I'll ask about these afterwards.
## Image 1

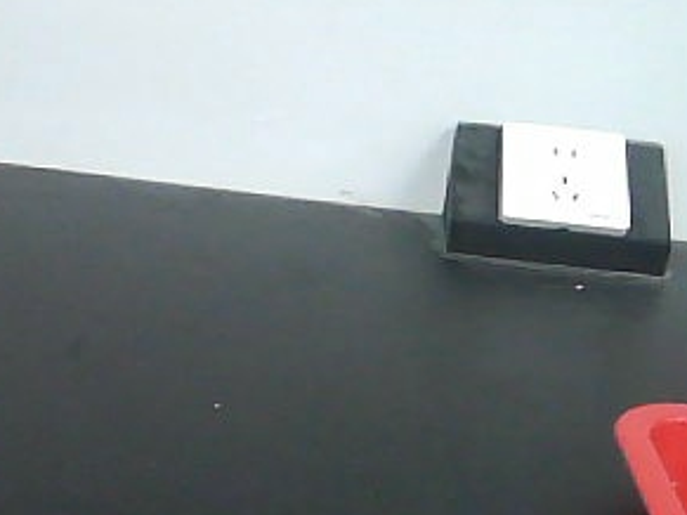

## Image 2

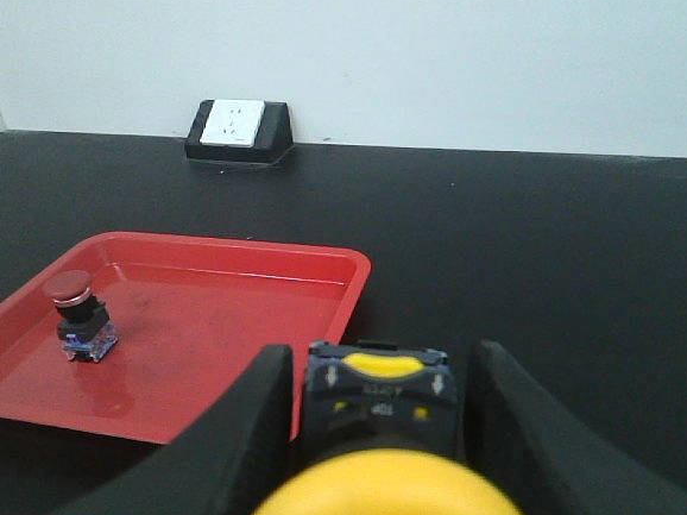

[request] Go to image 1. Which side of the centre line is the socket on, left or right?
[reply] right
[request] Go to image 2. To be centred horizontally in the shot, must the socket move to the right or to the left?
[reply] right
